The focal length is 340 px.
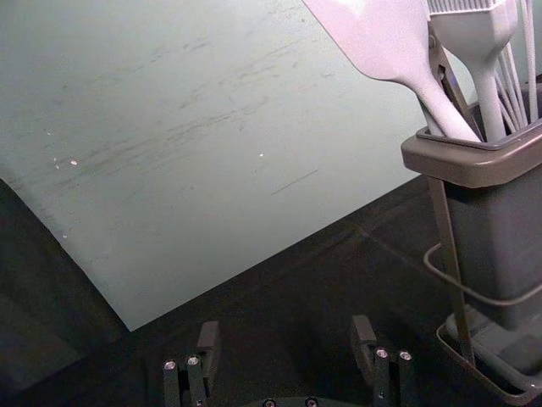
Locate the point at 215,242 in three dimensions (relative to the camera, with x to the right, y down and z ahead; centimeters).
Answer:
(-12.2, 9.4, 71.8)

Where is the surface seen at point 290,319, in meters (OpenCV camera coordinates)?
(0.018, 0.122, 0.337)

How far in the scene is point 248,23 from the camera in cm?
61.1

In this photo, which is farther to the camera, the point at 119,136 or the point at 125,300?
the point at 125,300

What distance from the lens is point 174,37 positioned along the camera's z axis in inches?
22.75

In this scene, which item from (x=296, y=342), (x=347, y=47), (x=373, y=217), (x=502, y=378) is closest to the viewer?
(x=347, y=47)

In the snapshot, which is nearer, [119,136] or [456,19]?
[456,19]

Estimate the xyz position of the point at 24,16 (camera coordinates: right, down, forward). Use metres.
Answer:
(-0.377, -0.276, 0.503)

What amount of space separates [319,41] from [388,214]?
413mm

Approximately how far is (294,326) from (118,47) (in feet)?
1.72

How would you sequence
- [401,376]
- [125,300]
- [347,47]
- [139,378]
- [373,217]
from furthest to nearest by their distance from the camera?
[125,300], [373,217], [139,378], [347,47], [401,376]

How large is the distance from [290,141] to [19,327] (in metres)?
0.58

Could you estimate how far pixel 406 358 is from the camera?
13.6cm

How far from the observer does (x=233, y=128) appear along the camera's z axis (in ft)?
2.16

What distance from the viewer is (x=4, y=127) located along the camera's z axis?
537mm

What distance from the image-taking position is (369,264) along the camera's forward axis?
360mm

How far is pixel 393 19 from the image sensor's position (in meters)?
0.15

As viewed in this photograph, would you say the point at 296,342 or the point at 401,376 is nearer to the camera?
the point at 401,376

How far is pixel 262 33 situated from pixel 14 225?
1.764 ft

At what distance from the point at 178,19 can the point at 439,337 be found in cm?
59.8

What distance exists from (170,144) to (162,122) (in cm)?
4.3

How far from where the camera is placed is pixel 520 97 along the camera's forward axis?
16.0 cm

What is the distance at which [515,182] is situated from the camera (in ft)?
0.49
